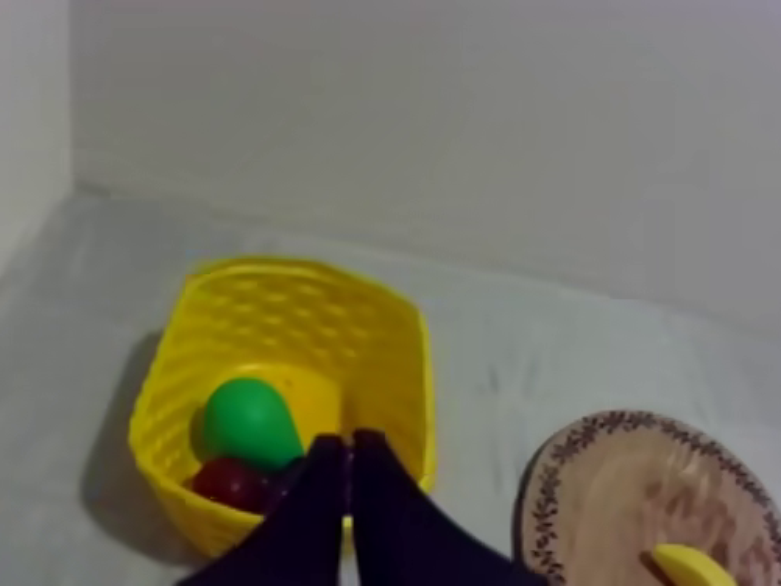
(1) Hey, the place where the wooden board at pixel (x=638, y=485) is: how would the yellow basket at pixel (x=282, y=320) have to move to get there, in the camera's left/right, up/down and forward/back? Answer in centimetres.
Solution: right 31.5 cm, then down 15.0 cm, then back 2.3 cm
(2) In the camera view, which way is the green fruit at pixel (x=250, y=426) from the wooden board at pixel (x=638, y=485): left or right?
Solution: left
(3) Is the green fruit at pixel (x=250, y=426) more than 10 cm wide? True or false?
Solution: false
